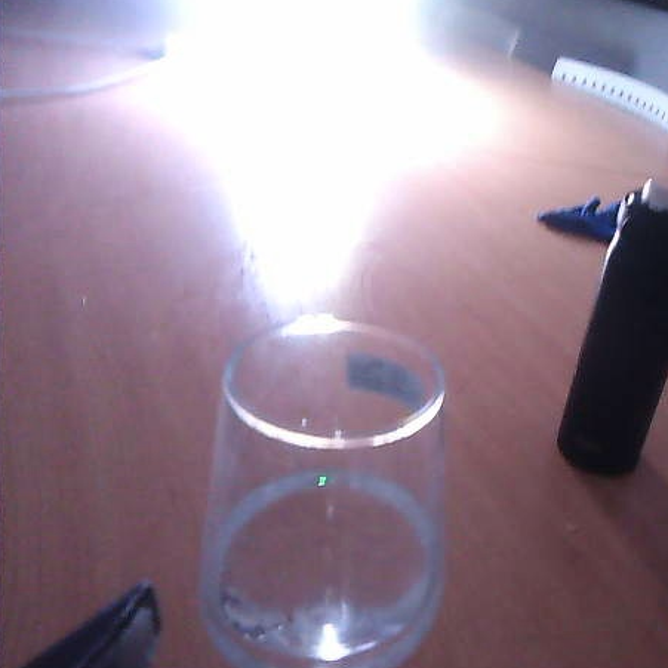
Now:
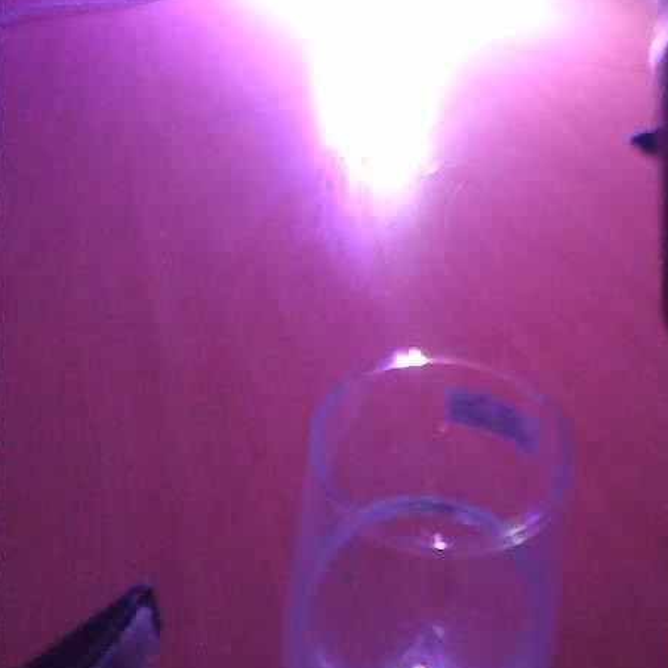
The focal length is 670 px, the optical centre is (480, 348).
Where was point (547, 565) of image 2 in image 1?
[461, 583]
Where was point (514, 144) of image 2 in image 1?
[430, 221]
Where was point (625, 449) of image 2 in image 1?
[534, 479]
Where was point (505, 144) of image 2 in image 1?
[422, 221]
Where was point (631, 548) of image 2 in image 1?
[541, 565]
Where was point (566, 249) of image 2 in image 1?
[479, 309]
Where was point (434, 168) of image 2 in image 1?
[354, 242]
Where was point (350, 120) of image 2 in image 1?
[273, 200]
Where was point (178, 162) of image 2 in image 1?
[101, 234]
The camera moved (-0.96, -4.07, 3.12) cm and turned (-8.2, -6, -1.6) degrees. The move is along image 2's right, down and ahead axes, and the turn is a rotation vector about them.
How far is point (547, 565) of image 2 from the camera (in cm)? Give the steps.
Same point in image 1: (461, 583)
Lens distortion: small
With the camera's turn undone = (461, 583) rotated by (8.2, 6, 1.6) degrees = (526, 480)
Disparity in y = 480 − 565 = -85 px
Pixels from centre = 480 − 348 = 132 px
Depth = (focal length × move down − pixels from centre × move ahead) ÷ disparity = (670 × (-4.07) − 132 × 3.12) ÷ (-85) = (-2726.9 − 411.84) ÷ (-85) = -3138.74 ÷ (-85) = 36.9 cm
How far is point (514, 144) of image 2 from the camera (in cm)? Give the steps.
Same point in image 1: (430, 221)
Lens distortion: small
With the camera's turn undone = (430, 221) rotated by (8.2, 6, 1.6) degrees = (505, 118)
Disparity in y = 118 − 144 = -26 px
Pixels from centre = 118 − 348 = -230 px
Depth = (focal length × move down − pixels from centre × move ahead) ÷ disparity = (670 × (-4.07) − (-230) × 3.12) ÷ (-26) = (-2726.9 − (-717.6)) ÷ (-26) = -2009.3 ÷ (-26) = 77.3 cm
